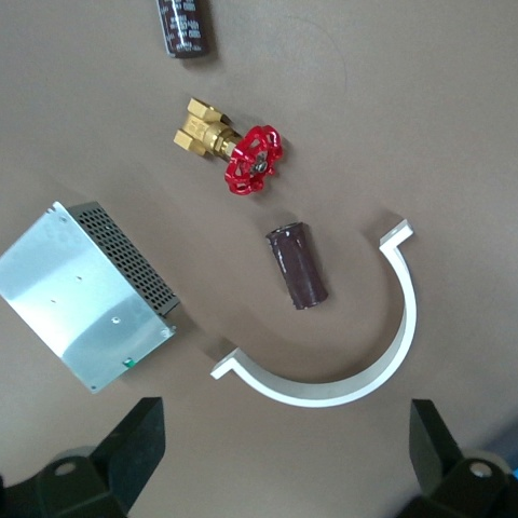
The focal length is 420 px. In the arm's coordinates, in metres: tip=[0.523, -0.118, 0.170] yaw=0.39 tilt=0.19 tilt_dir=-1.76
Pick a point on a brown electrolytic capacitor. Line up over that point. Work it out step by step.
Brown electrolytic capacitor: pixel (296, 267)
Spot straight below the gripper: (320, 297)
Offset right in the image ≈ -0.018 m
Offset up in the image ≈ 0.022 m
Image right, in the arm's axes = (cos(yaw), sin(yaw)) = (cos(0.39), sin(0.39)) = (0.925, 0.380)
Image up, in the arm's axes = (-sin(yaw), cos(yaw)) = (-0.380, 0.925)
Move = offset right × image right + offset up × image up = -0.018 × (0.925, 0.380) + 0.022 × (-0.380, 0.925) = (-0.025, 0.014) m
Target = tip + move = (0.523, -0.118) + (-0.025, 0.014) = (0.498, -0.104) m
Distance to move = √((-0.025)² + 0.014²) = 0.029 m
Lined up to begin with (within 0.02 m)? 0.029 ≥ 0.02, so no
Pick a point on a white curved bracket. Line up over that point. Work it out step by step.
White curved bracket: pixel (370, 378)
Spot straight below the gripper: (320, 297)
Offset right in the image ≈ 0.038 m
Offset up in the image ≈ -0.071 m
Image right, in the arm's axes = (cos(yaw), sin(yaw)) = (cos(0.39), sin(0.39)) = (0.925, 0.380)
Image up, in the arm's axes = (-sin(yaw), cos(yaw)) = (-0.380, 0.925)
Move = offset right × image right + offset up × image up = 0.038 × (0.925, 0.380) + (-0.071) × (-0.380, 0.925) = (0.062, -0.051) m
Target = tip + move = (0.523, -0.118) + (0.062, -0.051) = (0.585, -0.169) m
Distance to move = √(0.062² + (-0.051)²) = 0.080 m
Lined up to begin with (within 0.02 m)? 0.080 ≥ 0.02, so no
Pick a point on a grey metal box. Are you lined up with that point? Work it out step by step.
Grey metal box: pixel (78, 292)
Spot straight below the gripper: (320, 297)
Offset right in the image ≈ -0.188 m
Offset up in the image ≈ 0.004 m
Image right, in the arm's axes = (cos(yaw), sin(yaw)) = (cos(0.39), sin(0.39)) = (0.925, 0.380)
Image up, in the arm's axes = (-sin(yaw), cos(yaw)) = (-0.380, 0.925)
Move = offset right × image right + offset up × image up = -0.188 × (0.925, 0.380) + 0.004 × (-0.380, 0.925) = (-0.175, -0.068) m
Target = tip + move = (0.523, -0.118) + (-0.175, -0.068) = (0.348, -0.186) m
Distance to move = √((-0.175)² + (-0.068)²) = 0.188 m
Lined up (within 0.02 m)? 0.188 ≥ 0.02, so no
